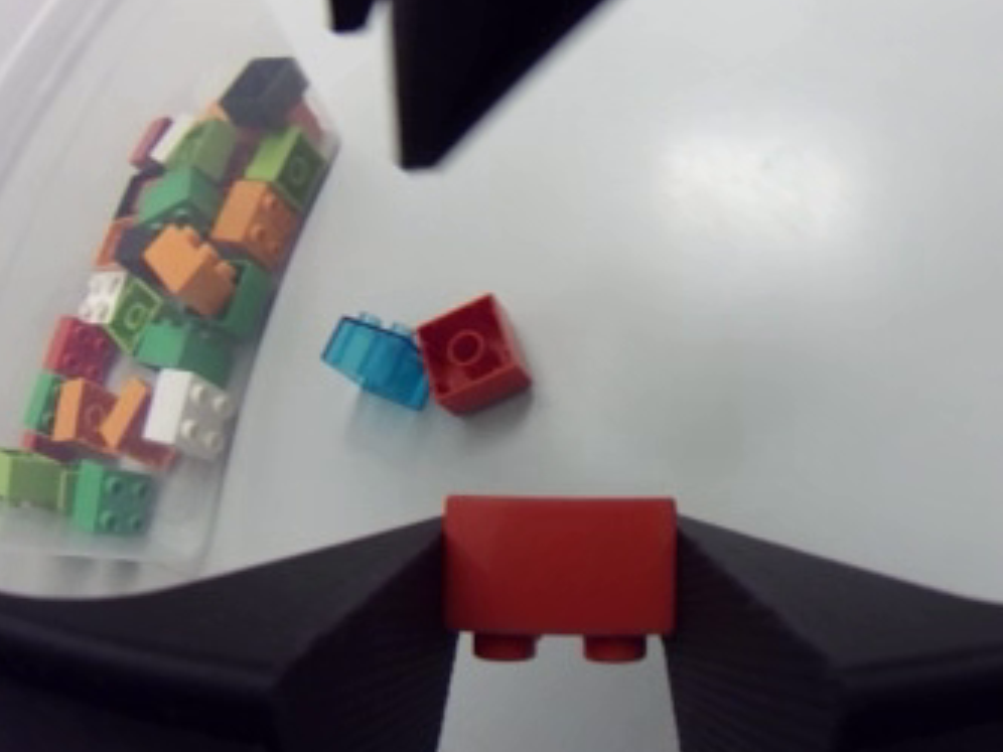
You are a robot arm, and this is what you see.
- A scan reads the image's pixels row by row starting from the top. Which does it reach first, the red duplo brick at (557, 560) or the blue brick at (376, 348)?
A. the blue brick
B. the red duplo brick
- A.
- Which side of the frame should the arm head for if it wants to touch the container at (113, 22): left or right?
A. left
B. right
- A.
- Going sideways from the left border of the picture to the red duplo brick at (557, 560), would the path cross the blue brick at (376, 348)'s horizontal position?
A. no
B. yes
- B.
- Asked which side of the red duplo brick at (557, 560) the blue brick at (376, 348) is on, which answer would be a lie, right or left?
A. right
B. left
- A.
